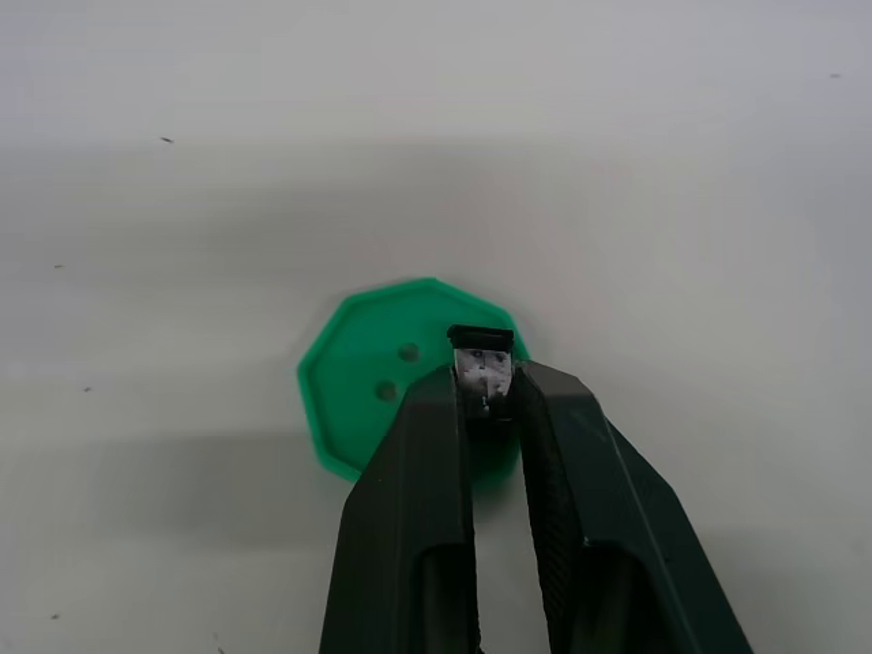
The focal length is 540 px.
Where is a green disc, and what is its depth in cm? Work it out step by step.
Pixel: (383, 339)
Opposite edges: (308, 419), (479, 298)
Apparent span = √((479 − 308)² + (419 − 298)²) = 209 px
Real span ≈ 4.5 cm
Depth = focal length × real span / apparent span = 540 × 4.5 / 209 = 11.6 cm
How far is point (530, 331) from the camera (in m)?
0.121
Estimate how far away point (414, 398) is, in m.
0.078
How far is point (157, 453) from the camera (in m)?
0.104
